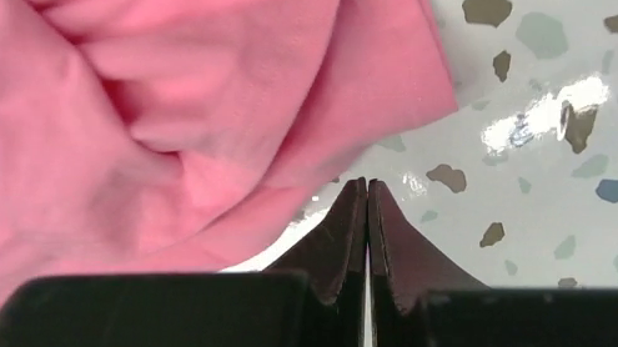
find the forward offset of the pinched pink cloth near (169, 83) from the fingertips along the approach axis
7.5 cm
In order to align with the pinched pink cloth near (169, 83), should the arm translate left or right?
Left
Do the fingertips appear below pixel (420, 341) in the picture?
No
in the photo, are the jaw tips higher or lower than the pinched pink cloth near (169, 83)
Lower
